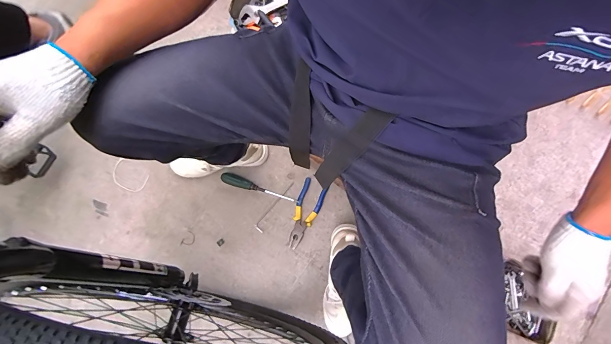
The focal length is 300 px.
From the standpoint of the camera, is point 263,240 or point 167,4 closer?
point 167,4

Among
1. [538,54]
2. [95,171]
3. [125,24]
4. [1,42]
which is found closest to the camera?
[538,54]

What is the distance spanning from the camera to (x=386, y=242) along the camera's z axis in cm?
35.7

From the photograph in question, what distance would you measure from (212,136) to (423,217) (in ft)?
1.011

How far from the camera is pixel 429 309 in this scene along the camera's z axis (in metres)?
0.305

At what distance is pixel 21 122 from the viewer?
0.296 metres

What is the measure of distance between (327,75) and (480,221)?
9.83 inches

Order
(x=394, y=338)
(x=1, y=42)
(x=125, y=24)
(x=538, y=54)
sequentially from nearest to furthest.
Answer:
(x=538, y=54) → (x=394, y=338) → (x=125, y=24) → (x=1, y=42)

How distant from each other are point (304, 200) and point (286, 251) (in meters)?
0.147

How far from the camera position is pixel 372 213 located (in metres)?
0.388

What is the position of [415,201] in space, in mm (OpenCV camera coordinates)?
(134, 36, 369)

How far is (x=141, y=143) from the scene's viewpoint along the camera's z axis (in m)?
0.417

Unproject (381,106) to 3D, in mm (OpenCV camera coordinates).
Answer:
(89, -76, 355)

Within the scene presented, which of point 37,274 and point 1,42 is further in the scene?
point 1,42

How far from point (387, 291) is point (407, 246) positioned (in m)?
0.055

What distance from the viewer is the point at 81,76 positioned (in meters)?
0.330

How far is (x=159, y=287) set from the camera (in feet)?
1.617

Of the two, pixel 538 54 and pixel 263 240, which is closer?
pixel 538 54

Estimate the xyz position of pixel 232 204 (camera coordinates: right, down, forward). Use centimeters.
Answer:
(-20.7, 9.1, 85.7)

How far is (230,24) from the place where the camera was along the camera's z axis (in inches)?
36.80

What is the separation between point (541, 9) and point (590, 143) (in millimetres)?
855

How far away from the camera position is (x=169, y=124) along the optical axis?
1.346 ft
